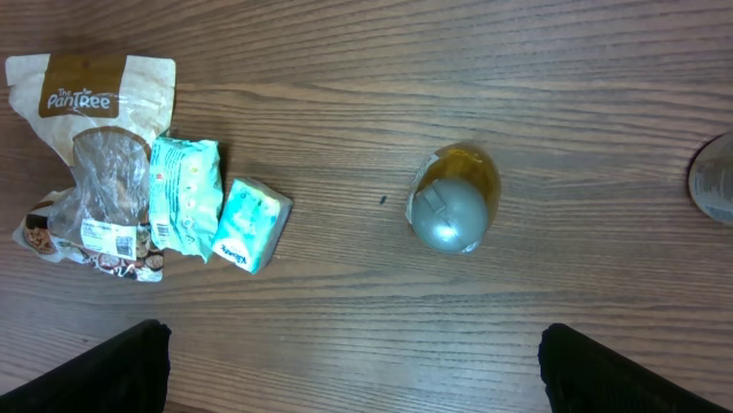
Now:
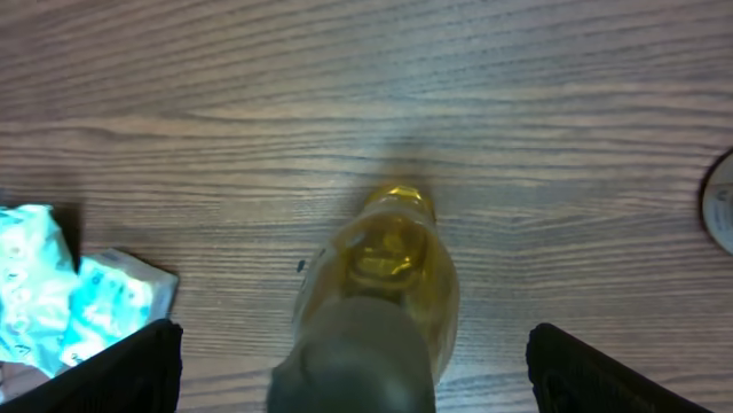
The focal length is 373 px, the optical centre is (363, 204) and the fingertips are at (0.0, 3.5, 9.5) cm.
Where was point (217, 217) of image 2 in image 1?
[325, 160]
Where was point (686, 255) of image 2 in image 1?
[673, 214]
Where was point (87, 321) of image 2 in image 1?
[234, 223]
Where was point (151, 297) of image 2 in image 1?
[279, 211]
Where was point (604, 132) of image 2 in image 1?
[619, 118]
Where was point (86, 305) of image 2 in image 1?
[234, 212]
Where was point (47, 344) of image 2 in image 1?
[203, 239]
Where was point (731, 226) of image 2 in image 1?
[703, 191]
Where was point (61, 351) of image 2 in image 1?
[212, 244]
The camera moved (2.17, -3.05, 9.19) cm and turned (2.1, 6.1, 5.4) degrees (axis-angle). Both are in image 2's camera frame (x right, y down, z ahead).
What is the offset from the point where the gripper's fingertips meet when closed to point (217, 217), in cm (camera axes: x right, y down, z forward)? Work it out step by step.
In image 1: (325, 160)
Lens distortion: small
With the camera's turn undone = (325, 160) rotated by (-2.1, -6.1, -5.4) degrees = (281, 179)
Shift in x = 281 - 217 = 64 px
Pixels from centre = 281 - 363 = -82 px
Depth = (focal length * move right - pixels from centre * move ahead) / shift = (373 * 2.17 - (-82) * 9.19) / 64 = (809.41 - (-753.58)) / 64 = 1562.99 / 64 = 24.4 cm
Right of the camera = (x - centre x) * depth / focal length = (217 - 363) * 24.4 / 373 = -9.6 cm
Down from the camera = (y - centre y) * depth / focal length = (217 - 204) * 24.4 / 373 = 0.9 cm
Offset = (right, down, depth) - fingertips = (-9.6, 0.9, 24.4) - (0.0, 3.5, 9.5) = (-9.6, -2.6, 14.9) cm
Would the fingertips close on that exact spot? no
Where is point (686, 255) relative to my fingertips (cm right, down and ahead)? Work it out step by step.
In image 1: (673, 214)
Lens distortion: small
With the camera's turn undone = (673, 214) rotated by (-2.1, -6.1, -5.4) degrees = (611, 201)
Shift in x = 611 - 686 = -75 px
Pixels from centre = 611 - 363 = 248 px
Depth = (focal length * move right - pixels from centre * move ahead) / shift = (373 * 2.17 - 248 * 9.19) / (-75) = (809.41 - 2279.12) / (-75) = -1469.71 / (-75) = 19.6 cm
Right of the camera ~ 17.2 cm
Down from the camera ~ 2.7 cm
Offset = (right, down, depth) - fingertips = (17.2, 2.7, 19.6) - (0.0, 3.5, 9.5) = (17.2, -0.8, 10.1) cm
Would the fingertips close on that exact spot? no
